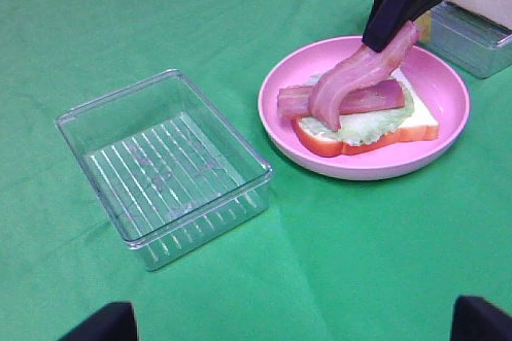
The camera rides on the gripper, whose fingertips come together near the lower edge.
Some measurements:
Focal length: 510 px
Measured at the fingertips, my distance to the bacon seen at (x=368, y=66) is 15.1 inches.
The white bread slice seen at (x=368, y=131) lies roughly 15.3 inches from the fingertips.
